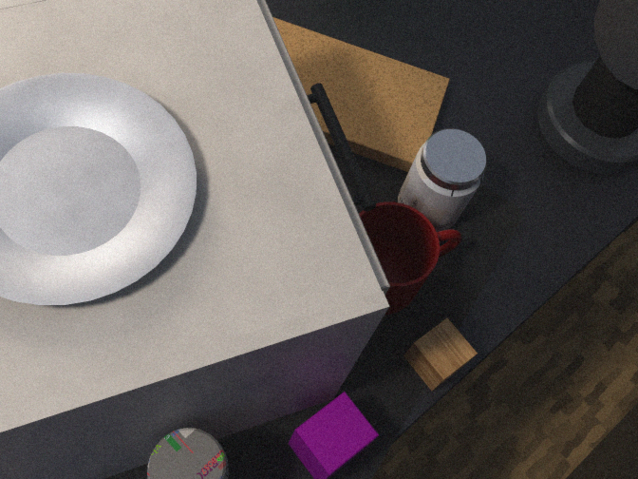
Estimate how far from the lens the plate @ (60, 188) is.
The depth is 51.9 cm.
Pixel (384, 26) further away than the cube @ (440, 354)? Reply YES or NO.
YES.
In this picture, how far from the camera is the block @ (332, 437)?
Depth: 66.8 cm.
What depth would a depth sensor at the camera report for the jar @ (444, 176)?
Roughly 74.6 cm from the viewpoint.
I want to know how far pixel (160, 374) is from the camera.
It's about 47.9 cm away.
Work out how far pixel (23, 103) is from the camera's viewpoint.
That's 53.4 cm.
The plate @ (60, 188) to the block @ (332, 437), how far?
The distance is about 31.4 cm.
Tell me the distance from the camera to pixel (471, 160).
That's 75.8 cm.
